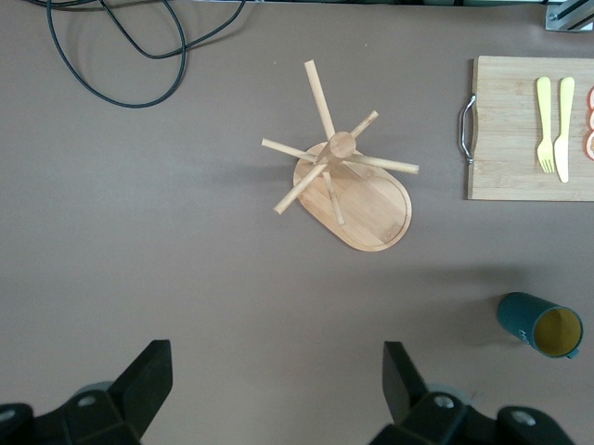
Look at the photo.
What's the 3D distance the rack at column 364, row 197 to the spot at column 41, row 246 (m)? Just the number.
0.556
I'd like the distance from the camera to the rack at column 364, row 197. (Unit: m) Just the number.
0.610
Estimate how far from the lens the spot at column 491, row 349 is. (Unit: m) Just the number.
0.649
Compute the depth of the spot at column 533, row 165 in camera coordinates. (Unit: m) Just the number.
0.608
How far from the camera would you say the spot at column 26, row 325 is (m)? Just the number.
0.618
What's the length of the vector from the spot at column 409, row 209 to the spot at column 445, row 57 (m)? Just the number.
0.266
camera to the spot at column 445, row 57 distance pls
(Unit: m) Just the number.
0.605
